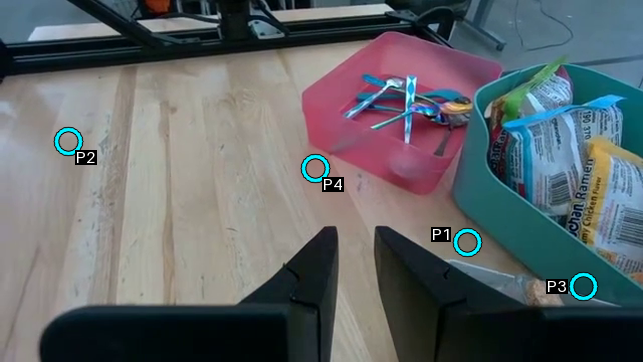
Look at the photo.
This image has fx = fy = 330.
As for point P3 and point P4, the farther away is point P4.
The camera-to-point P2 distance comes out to 40 centimetres.
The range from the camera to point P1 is 33 centimetres.
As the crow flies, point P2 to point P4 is 31 centimetres.
